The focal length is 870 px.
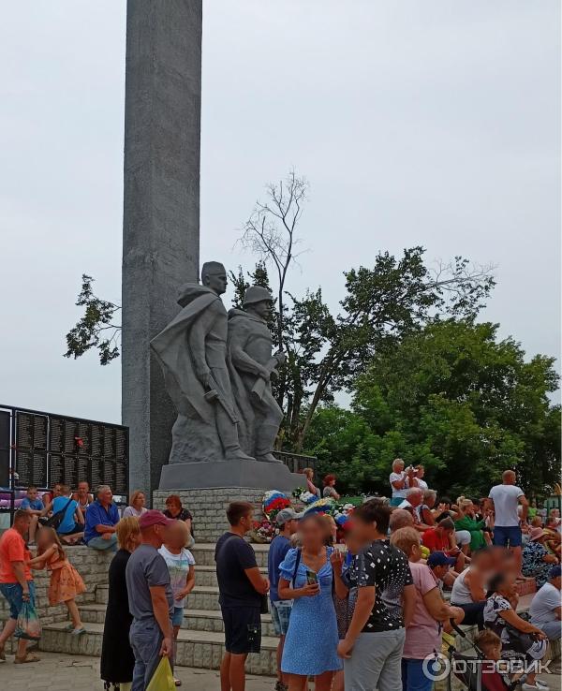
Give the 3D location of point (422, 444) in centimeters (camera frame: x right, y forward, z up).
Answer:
(517, 3167, -360)

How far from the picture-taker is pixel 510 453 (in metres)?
31.9

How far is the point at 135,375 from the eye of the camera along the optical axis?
15.7 meters

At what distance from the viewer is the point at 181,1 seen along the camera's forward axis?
680 inches

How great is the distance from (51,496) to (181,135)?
24.8 ft

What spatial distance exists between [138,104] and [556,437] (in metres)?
24.3

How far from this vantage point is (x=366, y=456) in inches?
1234

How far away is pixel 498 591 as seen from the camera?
22.4 ft

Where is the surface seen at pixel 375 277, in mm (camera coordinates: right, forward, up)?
(2692, 24875, 1942)

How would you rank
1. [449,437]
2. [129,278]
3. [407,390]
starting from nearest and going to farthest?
1. [129,278]
2. [407,390]
3. [449,437]

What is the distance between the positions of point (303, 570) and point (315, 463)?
1469 cm

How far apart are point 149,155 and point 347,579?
12455mm

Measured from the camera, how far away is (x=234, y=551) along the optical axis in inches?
257

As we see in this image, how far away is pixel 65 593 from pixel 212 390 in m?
5.09

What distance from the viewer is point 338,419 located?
108 feet

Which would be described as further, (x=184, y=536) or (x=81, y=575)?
(x=81, y=575)

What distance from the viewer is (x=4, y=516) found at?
38.9 feet

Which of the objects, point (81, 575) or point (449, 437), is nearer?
point (81, 575)

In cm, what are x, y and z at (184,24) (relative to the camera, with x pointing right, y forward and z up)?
(-191, 1728, 637)

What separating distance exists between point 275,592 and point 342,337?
17467mm

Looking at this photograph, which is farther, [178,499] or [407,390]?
[407,390]

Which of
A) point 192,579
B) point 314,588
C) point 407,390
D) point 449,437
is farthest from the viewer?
point 449,437

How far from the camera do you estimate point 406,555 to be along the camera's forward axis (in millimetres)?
5660
